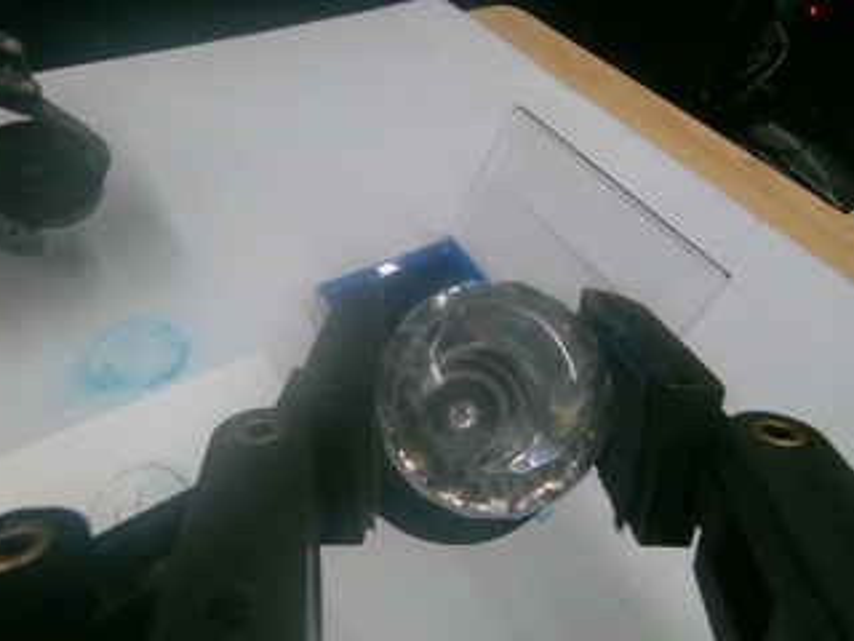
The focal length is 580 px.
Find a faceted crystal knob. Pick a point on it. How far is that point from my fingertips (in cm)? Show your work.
Where the fingertips would meet: pixel (482, 354), depth ≈ 11.2 cm
Faceted crystal knob: pixel (495, 383), depth ≈ 8.6 cm
Forward = object depth - fingertip depth = 8.6 - 11.2 = -2.6 cm
Right of the fingertips ≈ 0.0 cm
Down from the fingertips ≈ 0.3 cm
Total distance = √(forward² + right² + down²) = √((-2.6)² + 0.0² + 0.3²) = 2.6 cm
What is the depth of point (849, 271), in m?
0.401
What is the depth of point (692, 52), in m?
1.420
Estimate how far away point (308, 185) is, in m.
0.382
